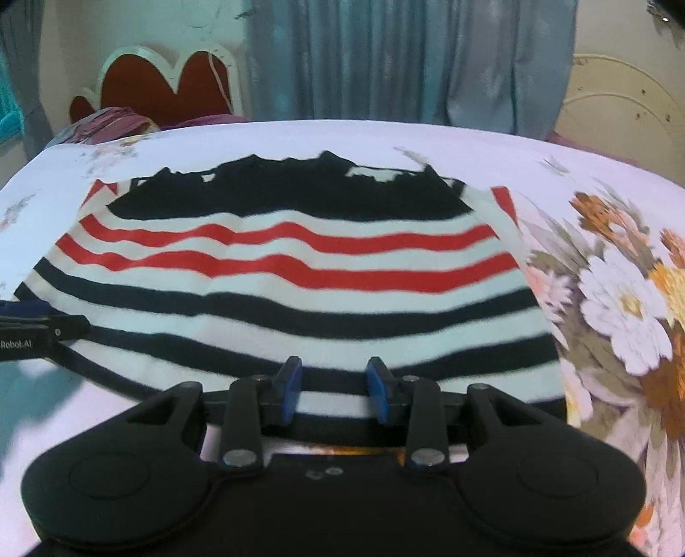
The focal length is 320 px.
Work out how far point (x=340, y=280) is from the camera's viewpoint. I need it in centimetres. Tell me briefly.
20.1 cm, roughly.
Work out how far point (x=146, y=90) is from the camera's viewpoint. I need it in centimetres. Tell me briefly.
130.2 cm, roughly.
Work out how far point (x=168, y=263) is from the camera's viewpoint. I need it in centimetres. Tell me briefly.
20.8 cm, roughly.
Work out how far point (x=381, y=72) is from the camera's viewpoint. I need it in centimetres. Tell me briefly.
115.3 cm, roughly.
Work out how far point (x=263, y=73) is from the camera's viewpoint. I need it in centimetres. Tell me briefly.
122.3 cm, roughly.
